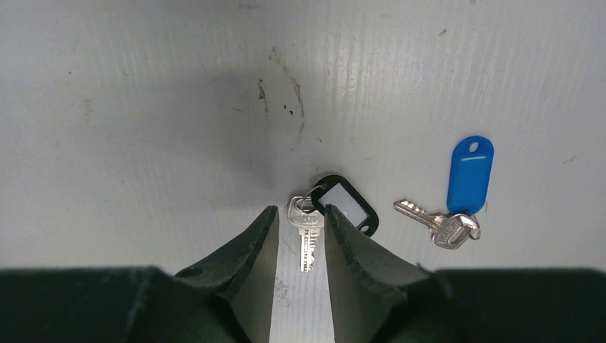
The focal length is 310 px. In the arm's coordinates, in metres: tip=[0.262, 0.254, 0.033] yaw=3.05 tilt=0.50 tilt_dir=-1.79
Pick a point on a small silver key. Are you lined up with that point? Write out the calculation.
Small silver key: pixel (308, 221)
Where the gripper would land: (299, 197)
Offset right in the image: about 0.005 m
Offset up in the image: about -0.016 m
Image right, in the arm's axes = (cos(yaw), sin(yaw)) = (cos(3.05), sin(3.05)) = (-0.996, 0.091)
Image up, in the arm's axes = (-sin(yaw), cos(yaw)) = (-0.091, -0.996)
Move = offset right * image right + offset up * image up = 0.005 * (-0.996, 0.091) + (-0.016) * (-0.091, -0.996) = (-0.004, 0.016) m
Target = tip + move = (0.262, 0.254) + (-0.004, 0.016) = (0.258, 0.270) m
Length of the move = sqrt((-0.004)^2 + 0.016^2) = 0.016 m
Lined up (within 0.02 m)? 0.016 < 0.02, so yes
